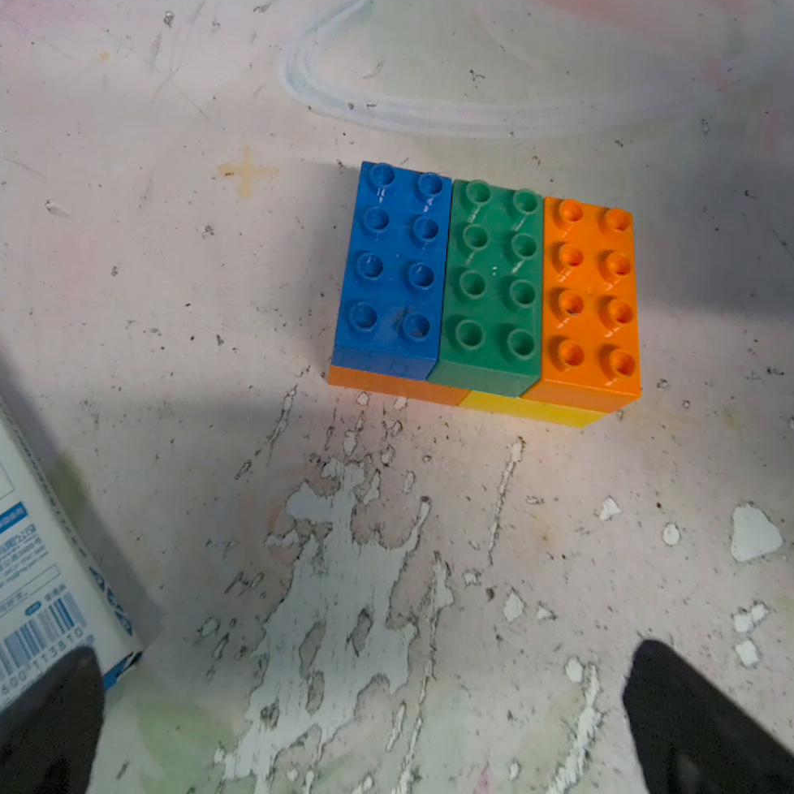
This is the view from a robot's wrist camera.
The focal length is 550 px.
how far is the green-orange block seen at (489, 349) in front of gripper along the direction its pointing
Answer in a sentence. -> Only counting the approach direction, the green-orange block seen at (489, 349) is forward of the fingertip plane by 86 millimetres.
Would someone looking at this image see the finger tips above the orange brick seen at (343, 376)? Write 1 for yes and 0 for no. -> 0.
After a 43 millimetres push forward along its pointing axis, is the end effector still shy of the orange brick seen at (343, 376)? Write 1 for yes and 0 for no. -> 1
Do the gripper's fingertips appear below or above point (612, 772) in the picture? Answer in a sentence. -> The gripper's fingertips appear above point (612, 772) in the picture.
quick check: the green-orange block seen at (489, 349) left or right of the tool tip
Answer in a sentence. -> The green-orange block seen at (489, 349) is positioned to the gripper's right.
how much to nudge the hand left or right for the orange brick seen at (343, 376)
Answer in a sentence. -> Centering the tool tip on the orange brick seen at (343, 376) calls for a sideways translation of 8 millimetres left.
